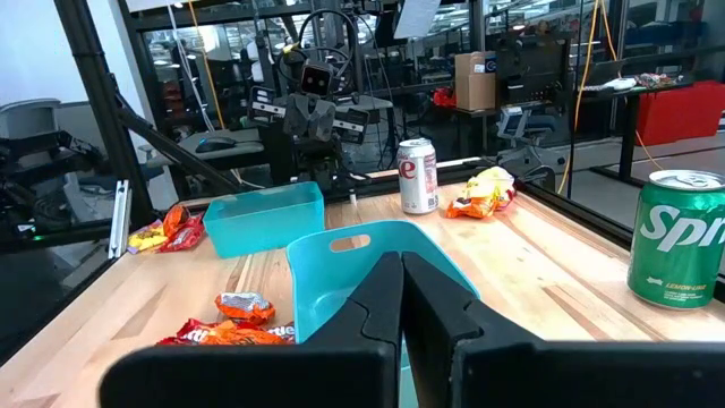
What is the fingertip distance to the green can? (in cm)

33.4 centimeters.

